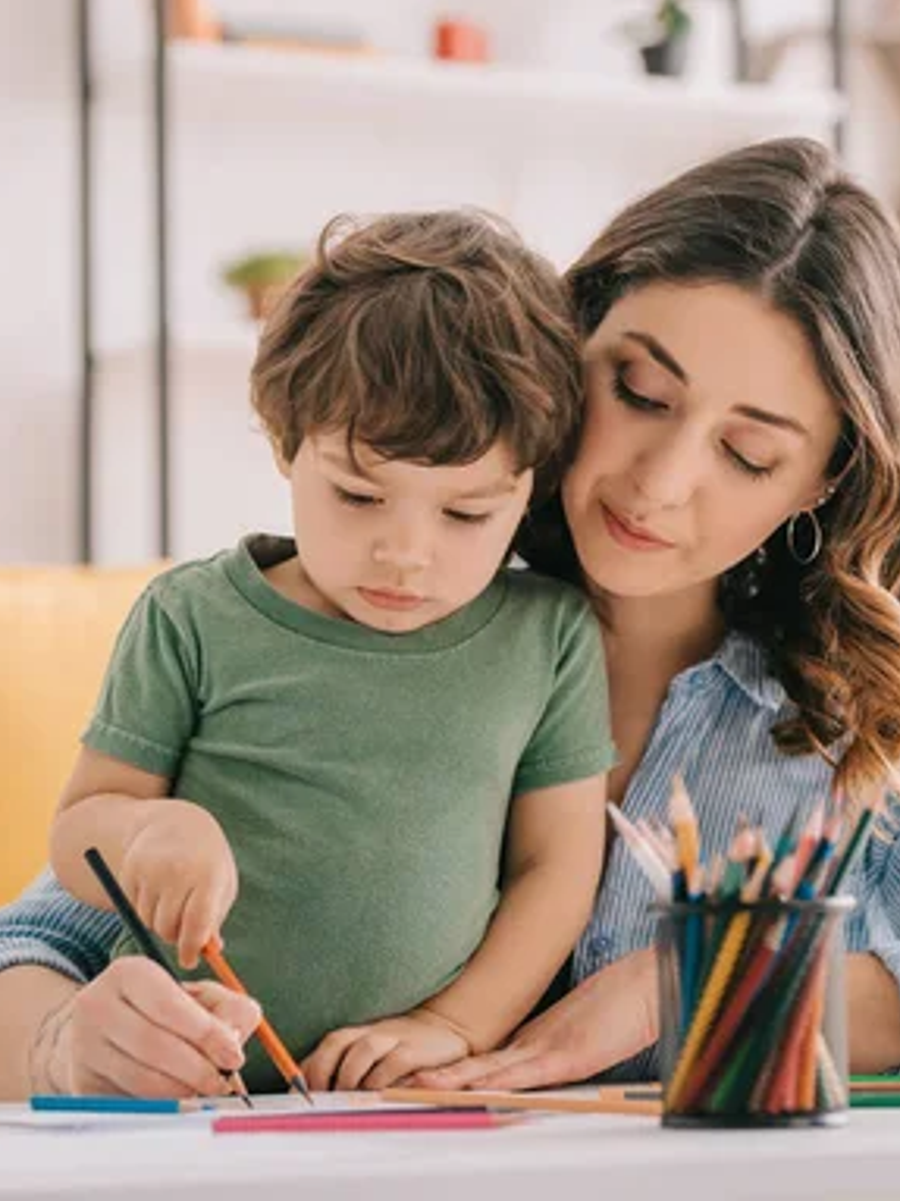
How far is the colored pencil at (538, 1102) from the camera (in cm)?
103.5
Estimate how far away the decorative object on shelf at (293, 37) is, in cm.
346.9
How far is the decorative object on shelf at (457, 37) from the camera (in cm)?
360.2
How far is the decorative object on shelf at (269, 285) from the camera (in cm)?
336.5
